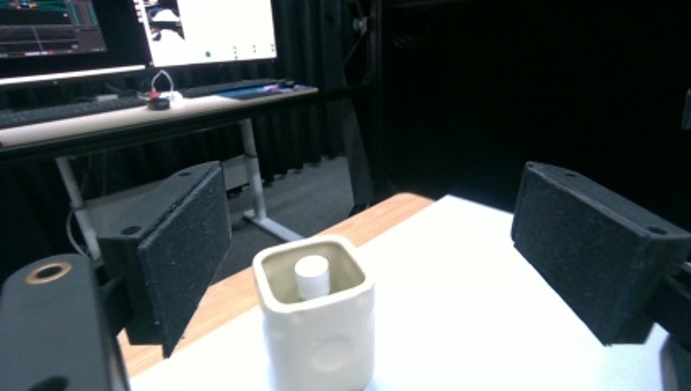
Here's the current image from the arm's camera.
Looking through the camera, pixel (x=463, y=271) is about 43.2 centimeters away.
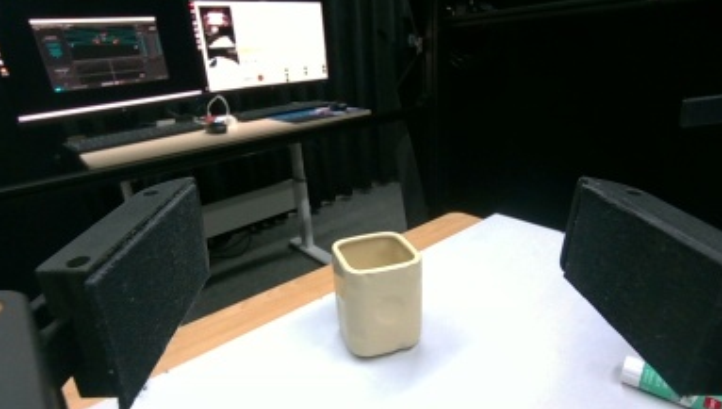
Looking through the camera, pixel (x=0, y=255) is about 151.1 centimeters away.
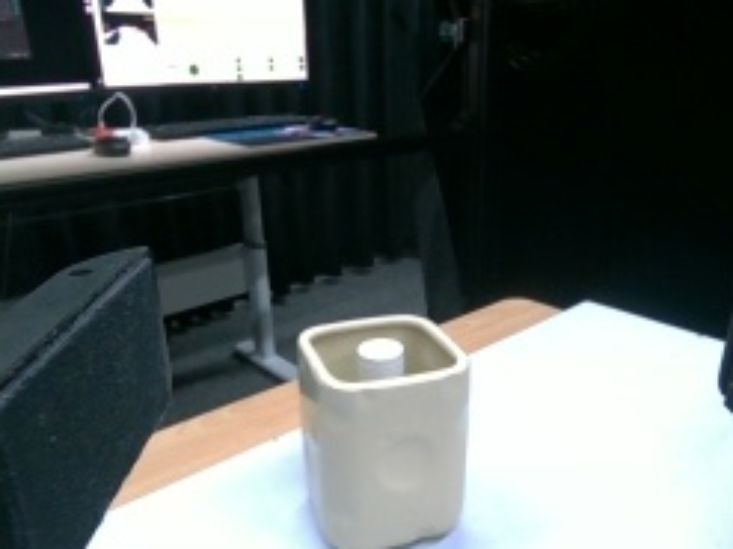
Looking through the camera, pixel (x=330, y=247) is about 266.5 centimeters away.
